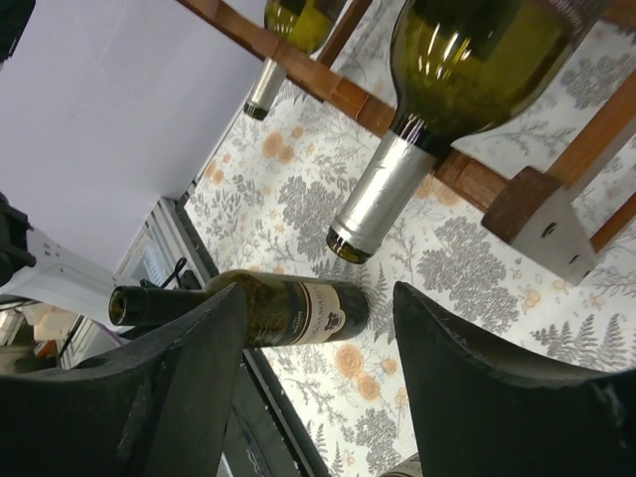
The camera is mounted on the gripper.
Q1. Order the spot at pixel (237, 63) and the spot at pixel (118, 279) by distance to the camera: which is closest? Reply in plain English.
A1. Looks like the spot at pixel (118, 279).

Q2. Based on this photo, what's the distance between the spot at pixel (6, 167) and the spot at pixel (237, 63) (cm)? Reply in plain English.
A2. 43cm or so.

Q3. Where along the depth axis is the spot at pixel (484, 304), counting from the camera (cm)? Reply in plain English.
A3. Around 40cm.

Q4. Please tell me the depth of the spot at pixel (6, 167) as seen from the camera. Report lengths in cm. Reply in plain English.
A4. Estimated at 64cm.

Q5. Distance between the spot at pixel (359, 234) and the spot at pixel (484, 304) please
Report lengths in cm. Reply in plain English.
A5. That's roughly 26cm.

